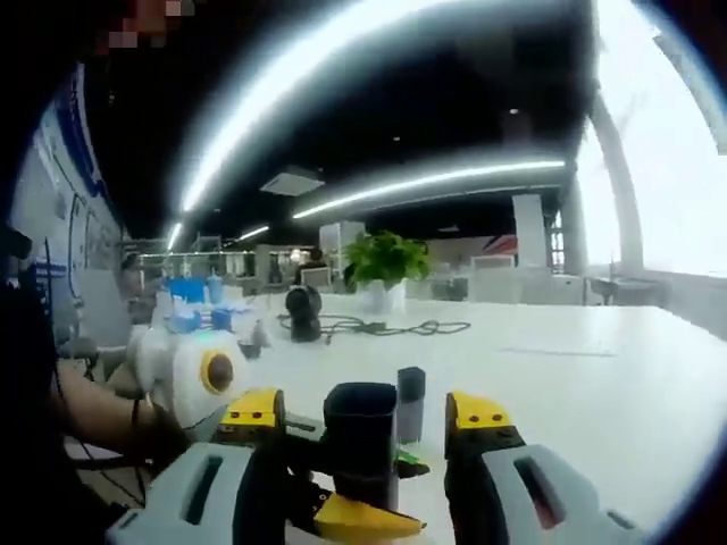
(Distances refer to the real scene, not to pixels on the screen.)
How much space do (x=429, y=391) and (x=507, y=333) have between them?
1.108 ft

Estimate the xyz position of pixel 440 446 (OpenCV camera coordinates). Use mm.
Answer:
(67, 172, 196)

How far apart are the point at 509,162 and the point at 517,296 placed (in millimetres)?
2724

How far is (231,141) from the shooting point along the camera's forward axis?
2142 mm

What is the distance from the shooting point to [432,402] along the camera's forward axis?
11.21 inches

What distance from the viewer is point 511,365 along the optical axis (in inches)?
14.12

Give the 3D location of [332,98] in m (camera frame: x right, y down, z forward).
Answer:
(-0.413, -1.758, 1.827)

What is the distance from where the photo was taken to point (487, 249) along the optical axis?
4370 mm

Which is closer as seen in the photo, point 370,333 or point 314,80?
point 370,333

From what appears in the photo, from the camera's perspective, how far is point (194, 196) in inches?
128.83

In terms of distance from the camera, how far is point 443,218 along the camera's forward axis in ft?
15.088

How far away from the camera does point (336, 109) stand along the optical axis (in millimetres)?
2020

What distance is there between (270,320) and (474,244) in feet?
14.673

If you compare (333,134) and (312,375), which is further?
(333,134)

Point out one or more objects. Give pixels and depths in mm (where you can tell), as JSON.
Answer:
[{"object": "table", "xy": [592, 386]}, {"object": "potted plant", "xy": [386, 262], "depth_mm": 857}, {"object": "black cable", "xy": [381, 330]}, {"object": "dark tube", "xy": [410, 403], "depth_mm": 204}, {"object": "cap", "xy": [360, 449], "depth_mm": 79}]

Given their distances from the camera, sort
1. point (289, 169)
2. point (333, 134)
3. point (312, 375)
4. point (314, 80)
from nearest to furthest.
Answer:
point (312, 375) → point (314, 80) → point (333, 134) → point (289, 169)

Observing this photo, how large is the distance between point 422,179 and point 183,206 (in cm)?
453.8

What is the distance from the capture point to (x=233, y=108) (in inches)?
63.49
